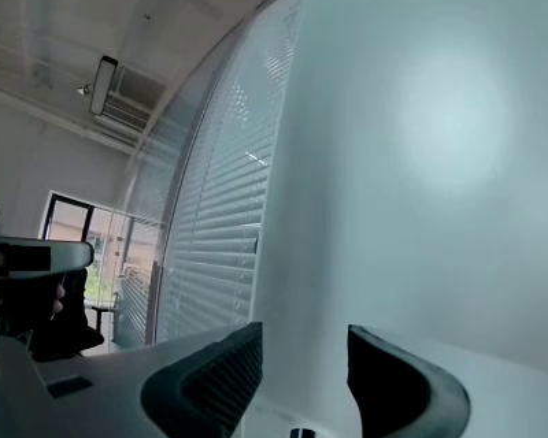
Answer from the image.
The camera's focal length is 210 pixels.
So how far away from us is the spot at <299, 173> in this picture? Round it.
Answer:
26cm
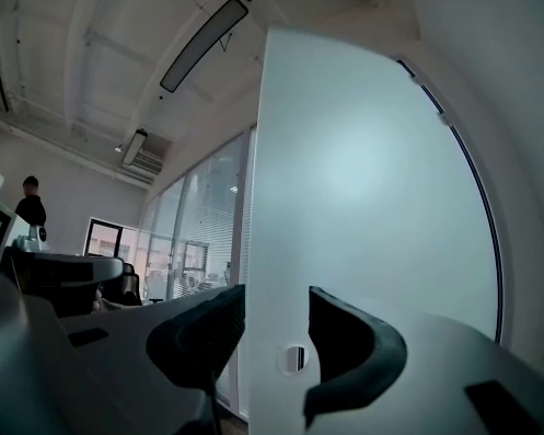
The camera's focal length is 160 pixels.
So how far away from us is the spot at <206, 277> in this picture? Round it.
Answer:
128cm
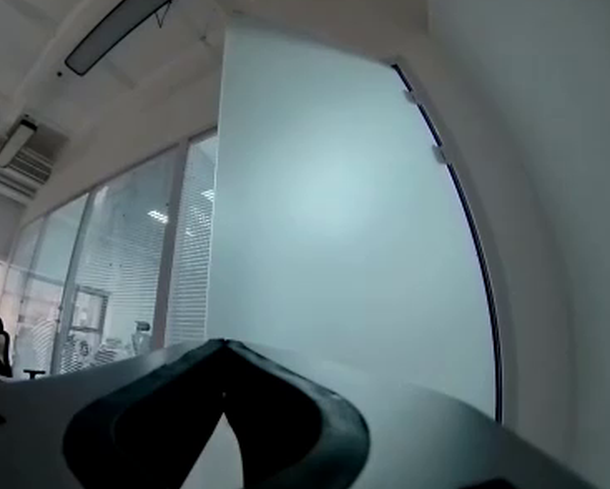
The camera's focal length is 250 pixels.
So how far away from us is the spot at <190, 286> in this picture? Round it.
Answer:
112cm
